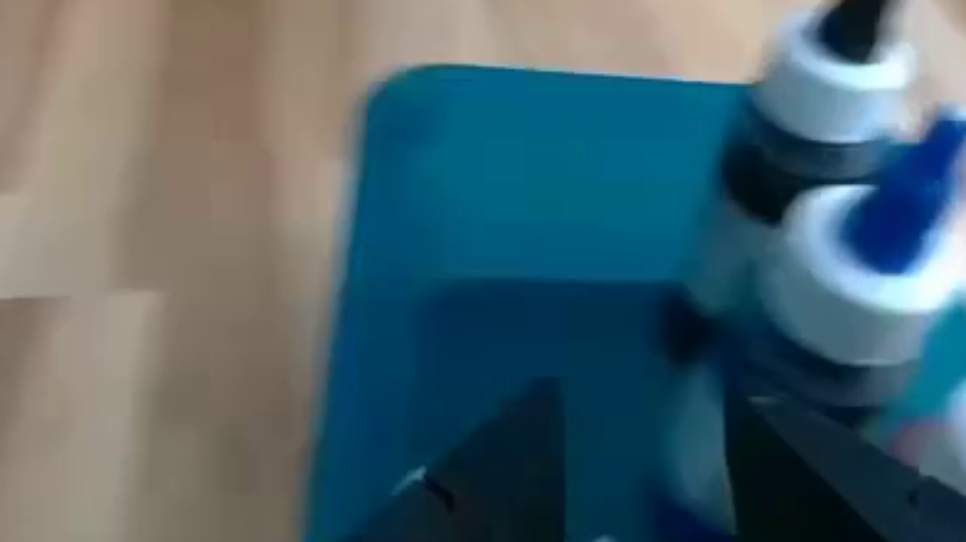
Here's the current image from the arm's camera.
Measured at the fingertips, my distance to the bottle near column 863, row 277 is 3.7 cm.
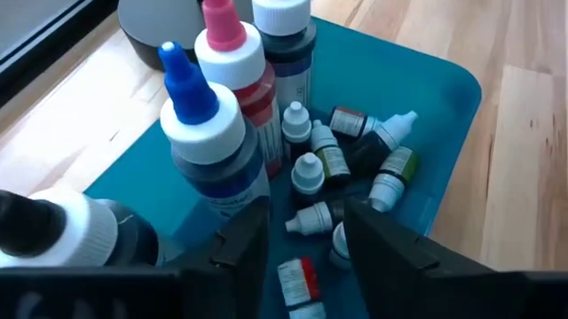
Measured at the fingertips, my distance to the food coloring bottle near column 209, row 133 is 4.8 cm.
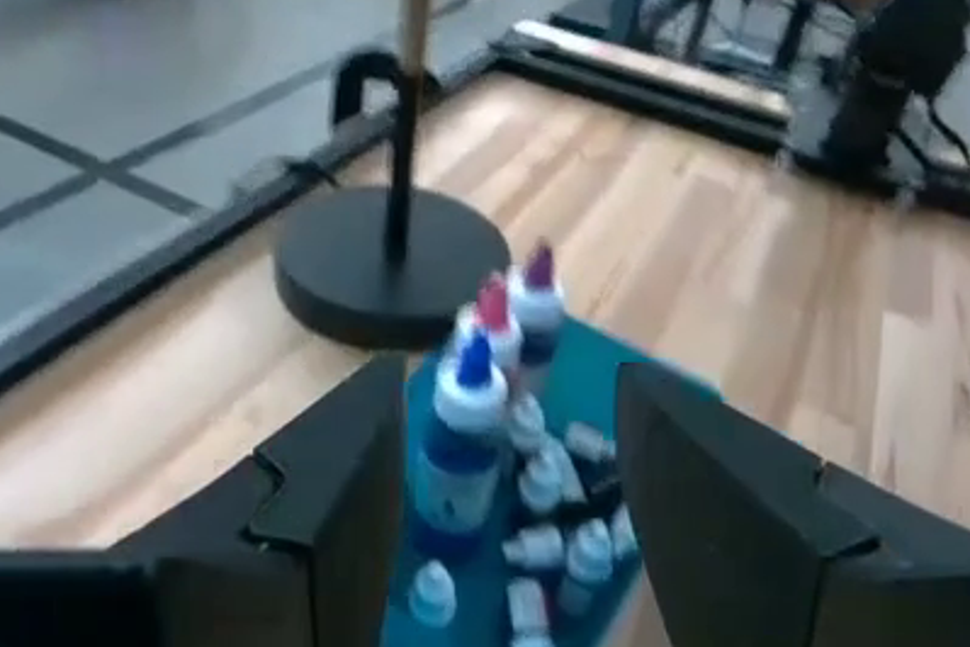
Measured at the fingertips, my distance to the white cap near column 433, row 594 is 21.3 cm.
